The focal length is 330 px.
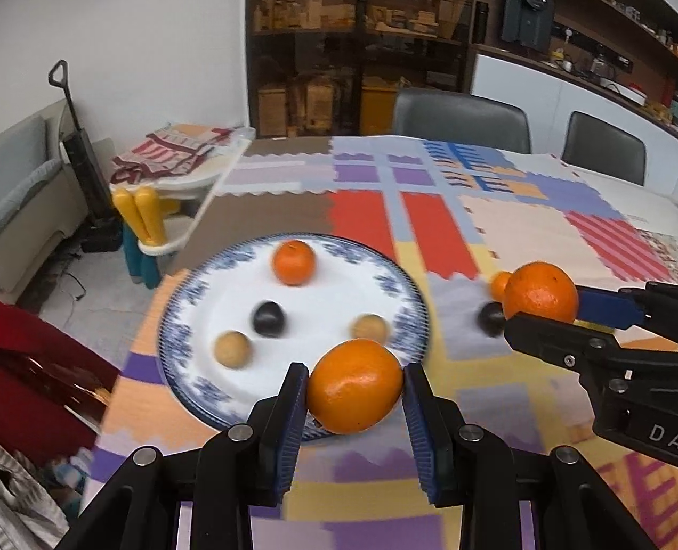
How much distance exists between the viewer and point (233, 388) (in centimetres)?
21.3

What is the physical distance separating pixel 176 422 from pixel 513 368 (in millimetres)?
261

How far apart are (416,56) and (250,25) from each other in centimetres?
68.1

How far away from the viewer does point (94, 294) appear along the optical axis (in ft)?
4.240

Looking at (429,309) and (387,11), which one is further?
(387,11)

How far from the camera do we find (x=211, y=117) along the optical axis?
1429 mm

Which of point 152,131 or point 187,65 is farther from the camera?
point 152,131

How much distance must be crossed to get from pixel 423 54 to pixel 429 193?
42.57 inches

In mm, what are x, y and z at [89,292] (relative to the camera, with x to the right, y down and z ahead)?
(-1266, 69, 1307)

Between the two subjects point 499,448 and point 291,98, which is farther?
point 291,98

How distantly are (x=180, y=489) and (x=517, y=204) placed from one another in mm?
526

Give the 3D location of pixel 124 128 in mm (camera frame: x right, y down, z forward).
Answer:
(-1183, -815, 1384)

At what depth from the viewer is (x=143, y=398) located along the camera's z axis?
203mm

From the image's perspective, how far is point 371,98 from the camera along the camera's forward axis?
1132mm

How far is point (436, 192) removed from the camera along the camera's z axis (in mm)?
456

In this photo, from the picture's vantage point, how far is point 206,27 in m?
1.109

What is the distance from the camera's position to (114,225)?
1.561 metres
